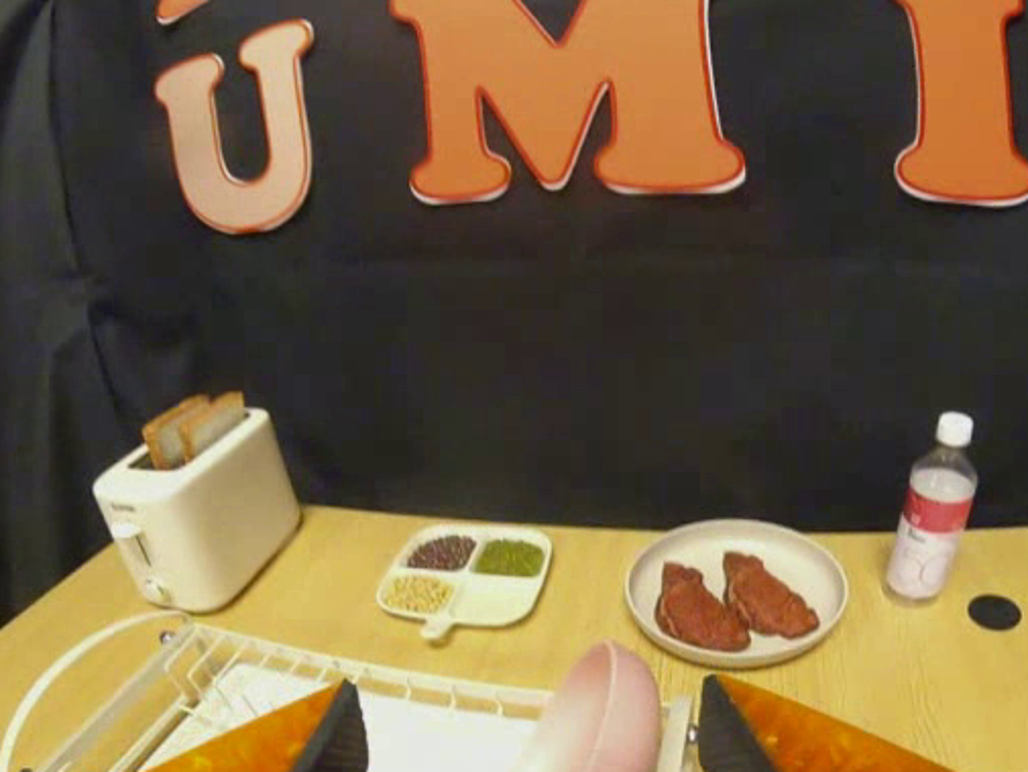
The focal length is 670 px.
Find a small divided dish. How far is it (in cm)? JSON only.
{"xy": [446, 597], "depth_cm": 56.7}
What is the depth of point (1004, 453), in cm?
57.7
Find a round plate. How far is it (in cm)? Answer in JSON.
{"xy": [798, 561], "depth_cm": 56.1}
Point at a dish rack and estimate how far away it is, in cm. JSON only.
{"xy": [220, 679], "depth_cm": 46.6}
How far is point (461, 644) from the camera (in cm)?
51.9
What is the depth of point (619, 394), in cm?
69.6
